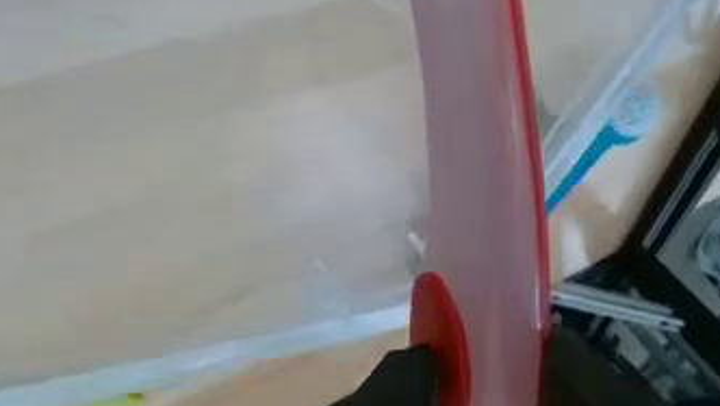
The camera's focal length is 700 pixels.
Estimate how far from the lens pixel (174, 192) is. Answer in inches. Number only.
13.8

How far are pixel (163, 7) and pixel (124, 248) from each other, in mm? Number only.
140

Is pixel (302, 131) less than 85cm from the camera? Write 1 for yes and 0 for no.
1

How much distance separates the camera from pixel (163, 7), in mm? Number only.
274

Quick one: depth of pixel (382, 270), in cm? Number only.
52.5

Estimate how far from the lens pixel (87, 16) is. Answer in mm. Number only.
261

